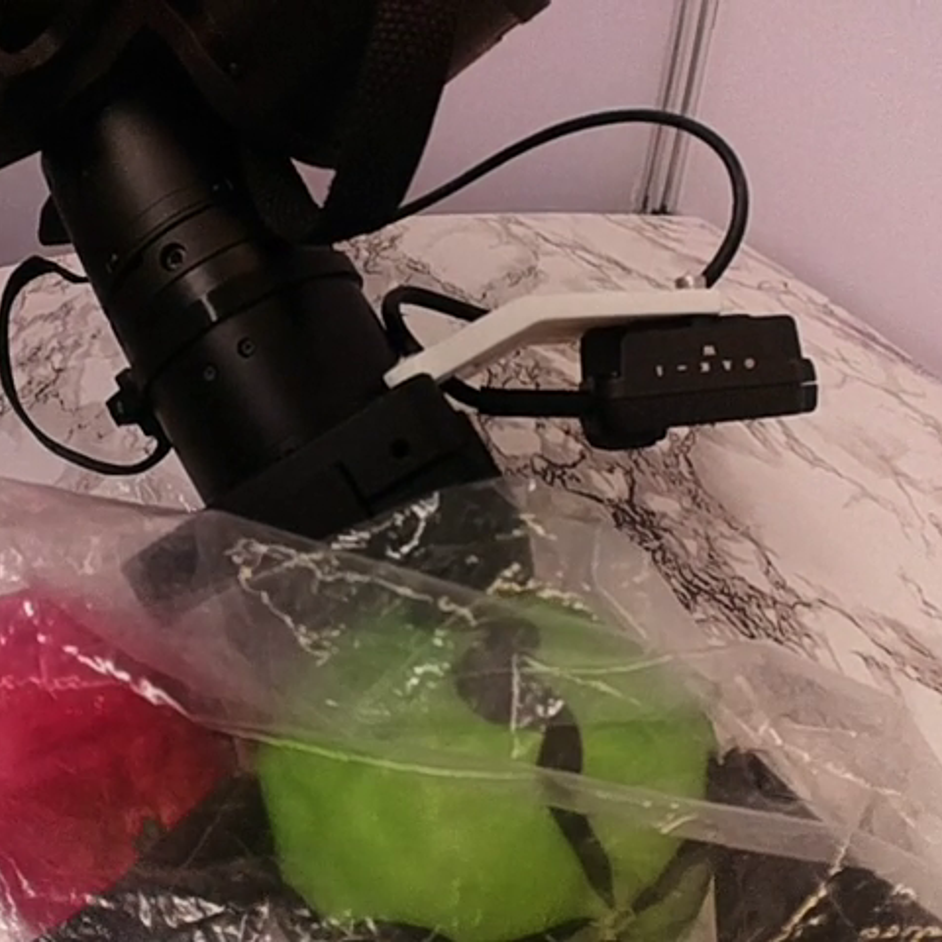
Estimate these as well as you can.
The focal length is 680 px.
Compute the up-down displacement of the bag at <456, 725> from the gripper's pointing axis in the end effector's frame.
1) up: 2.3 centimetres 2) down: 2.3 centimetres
1
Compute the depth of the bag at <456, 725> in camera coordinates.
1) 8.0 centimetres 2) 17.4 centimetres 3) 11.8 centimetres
1
